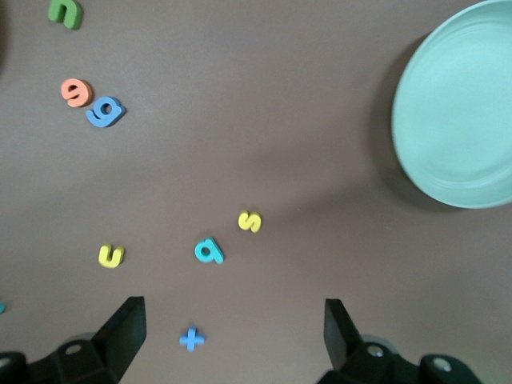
Distance, please: fingertips to the blue plate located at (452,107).
About 30.3 centimeters

